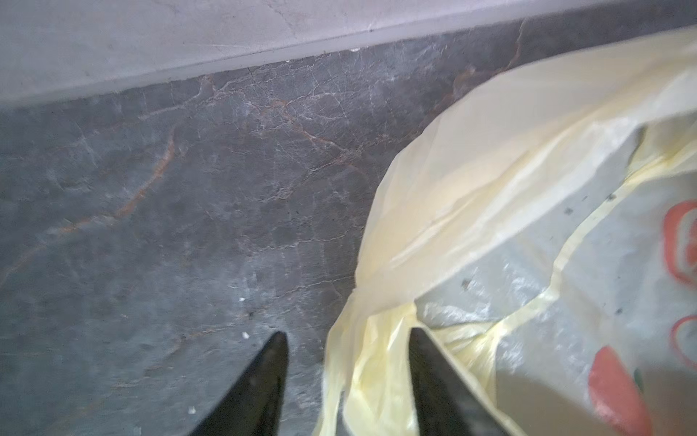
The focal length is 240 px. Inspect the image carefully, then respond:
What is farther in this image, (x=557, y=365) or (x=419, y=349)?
(x=557, y=365)

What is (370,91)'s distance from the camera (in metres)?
0.227

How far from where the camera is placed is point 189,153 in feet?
0.726

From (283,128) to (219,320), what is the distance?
158 millimetres

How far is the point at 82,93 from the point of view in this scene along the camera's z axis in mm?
241

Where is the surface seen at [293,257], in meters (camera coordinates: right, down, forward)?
(-0.044, 0.036, 0.198)

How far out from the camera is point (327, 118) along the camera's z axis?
22.3cm

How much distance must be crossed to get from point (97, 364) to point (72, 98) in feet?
0.767

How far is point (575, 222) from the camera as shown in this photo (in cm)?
18.8

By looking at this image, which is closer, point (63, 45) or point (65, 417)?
point (65, 417)

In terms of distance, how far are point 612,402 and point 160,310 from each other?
327 millimetres

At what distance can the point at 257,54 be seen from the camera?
24.1cm

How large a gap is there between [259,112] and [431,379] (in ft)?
0.753

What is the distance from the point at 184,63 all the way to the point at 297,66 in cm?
11.3

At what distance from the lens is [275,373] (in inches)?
3.02

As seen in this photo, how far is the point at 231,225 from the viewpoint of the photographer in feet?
0.675

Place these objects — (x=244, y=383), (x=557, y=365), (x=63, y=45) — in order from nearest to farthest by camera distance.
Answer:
(x=244, y=383), (x=557, y=365), (x=63, y=45)

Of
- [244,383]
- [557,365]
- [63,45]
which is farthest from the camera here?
[63,45]

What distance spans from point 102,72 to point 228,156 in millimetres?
155

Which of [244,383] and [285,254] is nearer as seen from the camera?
[244,383]

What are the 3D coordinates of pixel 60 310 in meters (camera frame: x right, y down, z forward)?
(-0.232, 0.076, 0.197)

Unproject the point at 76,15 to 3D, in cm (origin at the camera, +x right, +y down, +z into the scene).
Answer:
(-21.7, -14.5, 19.5)

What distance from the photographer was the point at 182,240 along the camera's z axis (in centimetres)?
20.5
